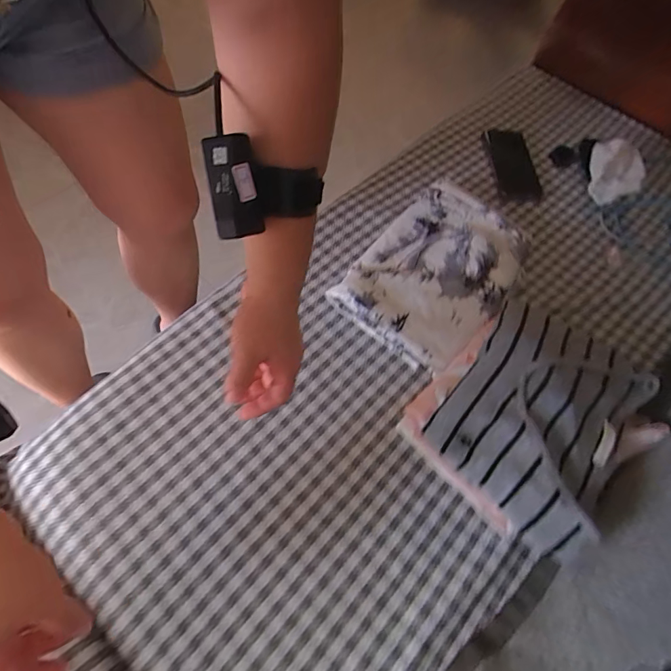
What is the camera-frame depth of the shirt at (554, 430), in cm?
46.7
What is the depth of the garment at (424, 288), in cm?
61.2
